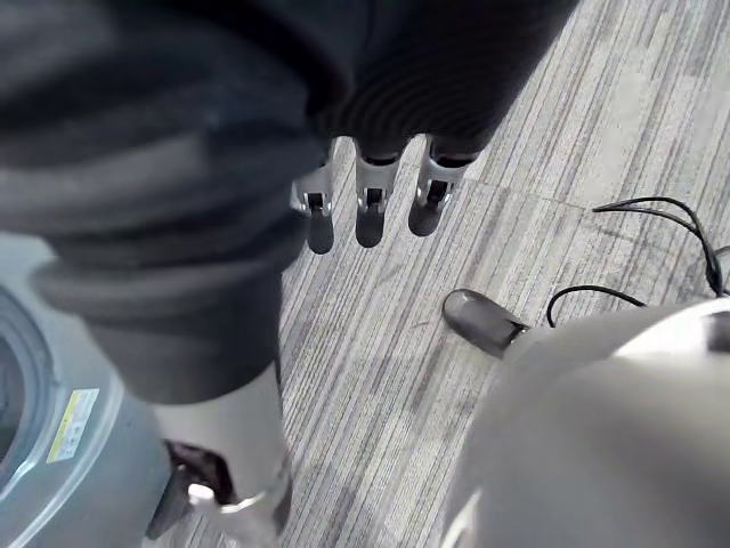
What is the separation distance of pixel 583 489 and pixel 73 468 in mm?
543

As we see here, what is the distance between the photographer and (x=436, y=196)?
0.154 m

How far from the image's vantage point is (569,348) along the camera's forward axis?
5.79 inches

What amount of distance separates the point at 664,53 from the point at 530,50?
69.9 cm

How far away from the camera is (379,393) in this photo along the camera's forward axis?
0.554 metres

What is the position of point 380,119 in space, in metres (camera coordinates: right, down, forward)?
(0.006, -0.038, 0.079)

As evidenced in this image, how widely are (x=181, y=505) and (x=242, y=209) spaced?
2.483 feet

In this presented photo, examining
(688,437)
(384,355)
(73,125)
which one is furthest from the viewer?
(384,355)

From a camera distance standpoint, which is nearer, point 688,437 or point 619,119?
point 688,437

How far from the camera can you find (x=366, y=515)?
0.527 metres

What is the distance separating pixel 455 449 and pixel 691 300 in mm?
378

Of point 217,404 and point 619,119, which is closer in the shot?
point 217,404

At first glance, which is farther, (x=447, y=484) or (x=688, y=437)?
(x=447, y=484)

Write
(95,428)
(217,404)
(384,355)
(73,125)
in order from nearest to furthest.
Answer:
(73,125) < (217,404) < (95,428) < (384,355)

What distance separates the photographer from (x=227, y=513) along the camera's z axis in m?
0.071

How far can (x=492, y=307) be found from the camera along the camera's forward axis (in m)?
0.507

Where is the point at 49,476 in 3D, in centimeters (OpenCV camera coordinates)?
(-35.2, 21.9, 39.5)

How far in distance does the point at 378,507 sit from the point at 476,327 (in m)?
0.311

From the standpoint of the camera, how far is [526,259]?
0.525 m

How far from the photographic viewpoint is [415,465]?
51.9cm

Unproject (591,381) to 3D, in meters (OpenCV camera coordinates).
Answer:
(0.080, 0.032, 0.116)

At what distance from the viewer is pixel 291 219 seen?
0.202 ft

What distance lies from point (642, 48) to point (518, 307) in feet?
1.468
